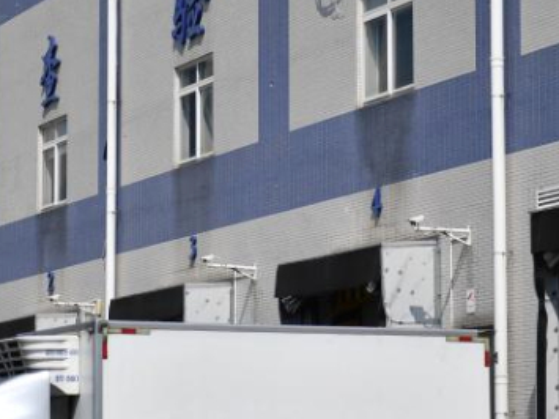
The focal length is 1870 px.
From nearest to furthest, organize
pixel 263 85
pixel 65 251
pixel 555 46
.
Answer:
1. pixel 555 46
2. pixel 263 85
3. pixel 65 251

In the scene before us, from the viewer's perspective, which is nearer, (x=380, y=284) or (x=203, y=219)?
(x=380, y=284)

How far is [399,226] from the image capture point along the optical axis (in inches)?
870

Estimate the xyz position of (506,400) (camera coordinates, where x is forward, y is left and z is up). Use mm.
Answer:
(19921, -2408, -2033)

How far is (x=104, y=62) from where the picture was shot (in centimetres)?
2926

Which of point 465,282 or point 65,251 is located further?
point 65,251

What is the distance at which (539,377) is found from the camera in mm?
19284

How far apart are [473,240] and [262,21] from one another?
5797 millimetres

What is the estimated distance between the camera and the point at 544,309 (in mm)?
19388

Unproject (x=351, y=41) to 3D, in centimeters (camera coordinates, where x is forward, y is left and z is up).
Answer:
(2322, -90, 209)

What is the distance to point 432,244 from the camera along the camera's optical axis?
70.0 ft

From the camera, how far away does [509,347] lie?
20.1 meters

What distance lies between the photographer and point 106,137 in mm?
28960

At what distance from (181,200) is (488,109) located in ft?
24.5

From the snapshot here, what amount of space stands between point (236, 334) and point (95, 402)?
1.49m

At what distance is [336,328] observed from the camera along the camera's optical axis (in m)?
17.4

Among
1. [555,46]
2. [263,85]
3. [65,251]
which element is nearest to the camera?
[555,46]

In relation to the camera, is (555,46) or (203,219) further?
(203,219)

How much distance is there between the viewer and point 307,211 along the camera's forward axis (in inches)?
939

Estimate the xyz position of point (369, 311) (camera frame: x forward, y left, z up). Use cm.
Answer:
(2305, -111, -125)

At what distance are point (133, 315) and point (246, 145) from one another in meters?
3.58

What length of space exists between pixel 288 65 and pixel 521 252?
220 inches

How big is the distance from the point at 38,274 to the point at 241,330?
1456 cm
